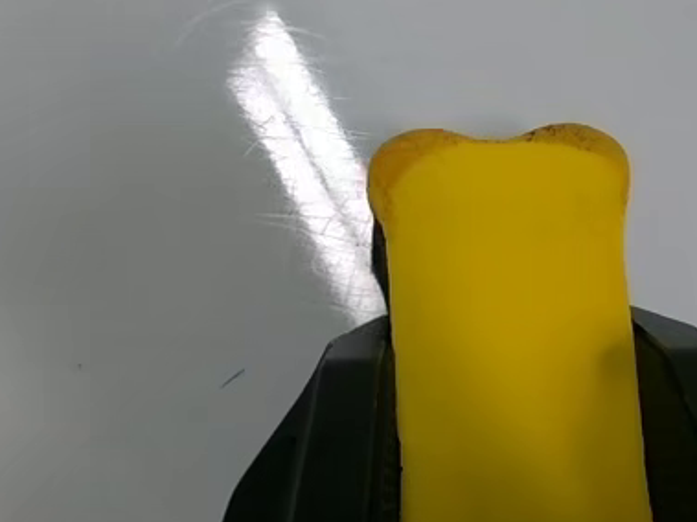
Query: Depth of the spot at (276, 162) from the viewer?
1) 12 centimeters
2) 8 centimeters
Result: 1
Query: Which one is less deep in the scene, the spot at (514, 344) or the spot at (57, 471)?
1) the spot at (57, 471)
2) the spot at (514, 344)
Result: 2
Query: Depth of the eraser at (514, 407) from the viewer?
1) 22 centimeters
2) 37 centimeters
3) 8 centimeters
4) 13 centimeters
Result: 3
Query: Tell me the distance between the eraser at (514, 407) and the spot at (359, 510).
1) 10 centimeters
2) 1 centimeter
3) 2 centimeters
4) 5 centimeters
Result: 3
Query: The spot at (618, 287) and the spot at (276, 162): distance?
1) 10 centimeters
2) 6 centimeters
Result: 2
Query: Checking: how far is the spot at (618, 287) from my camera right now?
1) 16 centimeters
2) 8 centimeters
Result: 2
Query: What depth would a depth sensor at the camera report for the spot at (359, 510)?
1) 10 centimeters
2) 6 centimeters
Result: 2
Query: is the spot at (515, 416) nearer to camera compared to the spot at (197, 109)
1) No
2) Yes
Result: 2
